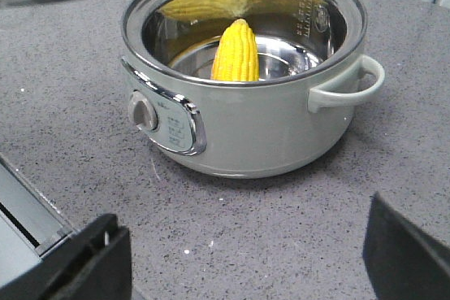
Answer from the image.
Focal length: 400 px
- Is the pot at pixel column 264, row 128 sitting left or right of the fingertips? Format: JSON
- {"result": "right"}
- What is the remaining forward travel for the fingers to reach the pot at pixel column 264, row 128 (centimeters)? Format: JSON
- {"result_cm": 22.2}
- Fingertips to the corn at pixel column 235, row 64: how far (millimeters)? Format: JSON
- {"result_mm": 314}
